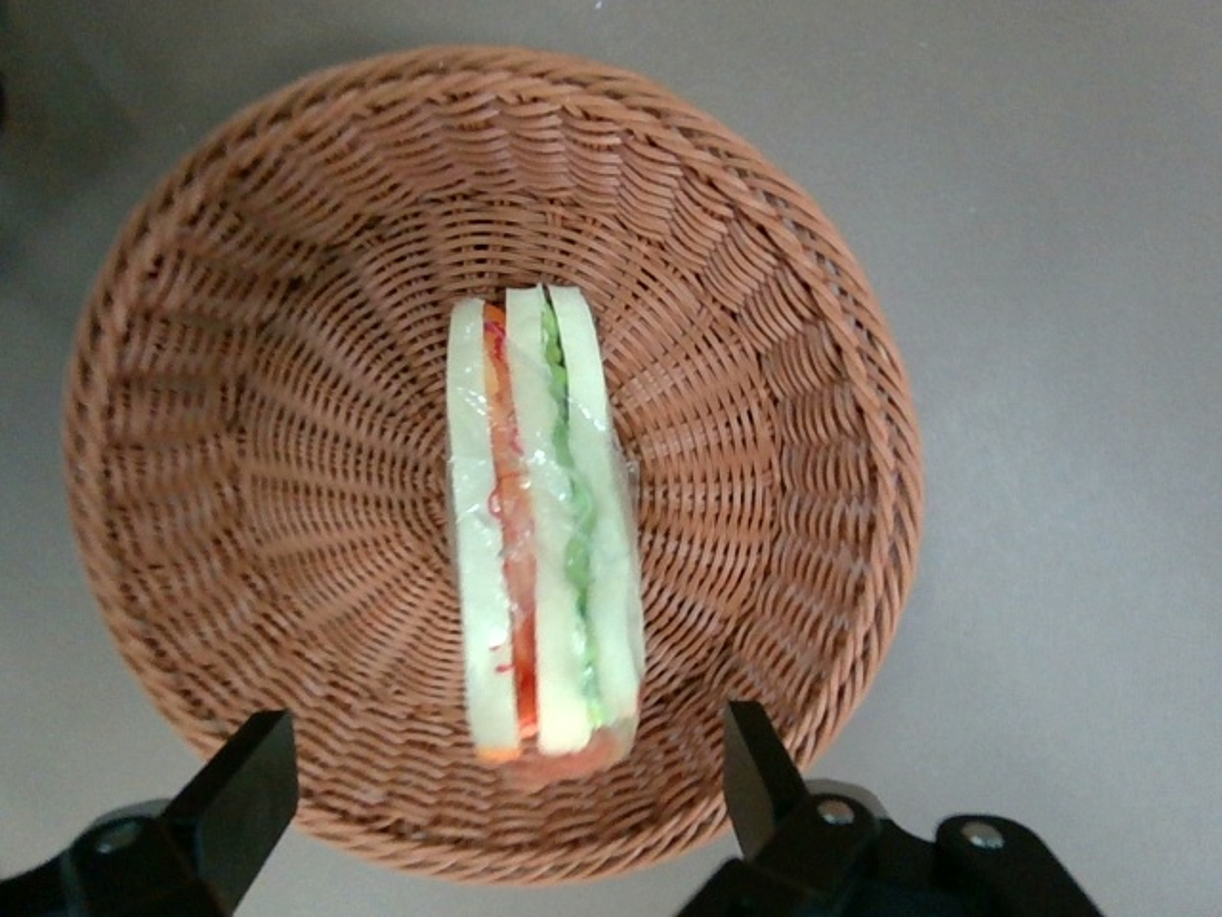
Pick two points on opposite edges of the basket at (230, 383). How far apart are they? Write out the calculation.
Actual span ≈ 28.7 cm
Edges: (141, 204), (844, 721)
Span in the image = √((844 − 141)² + (721 − 204)²) = 873 px
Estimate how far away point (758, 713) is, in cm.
14.0
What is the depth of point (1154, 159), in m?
0.264
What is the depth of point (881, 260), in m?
0.277
